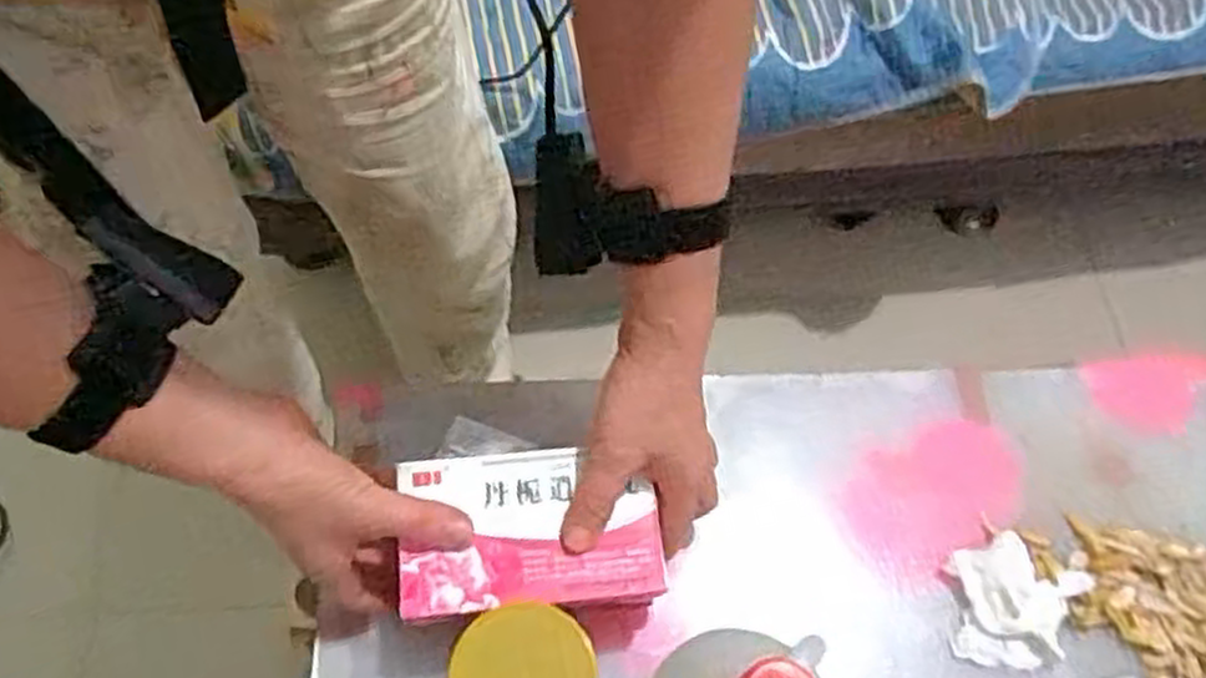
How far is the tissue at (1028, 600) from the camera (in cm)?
56.1
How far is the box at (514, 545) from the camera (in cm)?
50.4
